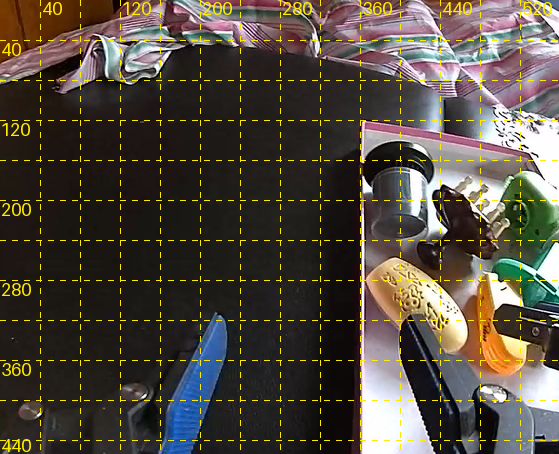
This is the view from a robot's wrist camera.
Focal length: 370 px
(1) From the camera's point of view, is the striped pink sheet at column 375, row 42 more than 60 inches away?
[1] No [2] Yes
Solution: [1] No
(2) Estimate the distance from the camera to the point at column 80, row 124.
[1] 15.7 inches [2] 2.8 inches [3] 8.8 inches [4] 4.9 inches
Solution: [1] 15.7 inches
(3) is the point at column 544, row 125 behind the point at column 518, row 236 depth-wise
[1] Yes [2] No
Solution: [1] Yes
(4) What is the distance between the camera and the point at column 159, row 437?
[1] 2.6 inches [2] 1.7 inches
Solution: [1] 2.6 inches
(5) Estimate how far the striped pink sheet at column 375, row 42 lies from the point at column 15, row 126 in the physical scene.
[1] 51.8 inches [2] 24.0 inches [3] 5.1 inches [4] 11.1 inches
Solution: [2] 24.0 inches
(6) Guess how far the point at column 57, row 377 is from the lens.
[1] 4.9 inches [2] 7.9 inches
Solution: [2] 7.9 inches
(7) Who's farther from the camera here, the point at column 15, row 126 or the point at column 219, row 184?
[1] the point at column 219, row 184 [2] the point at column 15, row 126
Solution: [2] the point at column 15, row 126
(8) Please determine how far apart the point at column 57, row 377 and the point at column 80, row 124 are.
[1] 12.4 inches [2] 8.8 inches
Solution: [1] 12.4 inches
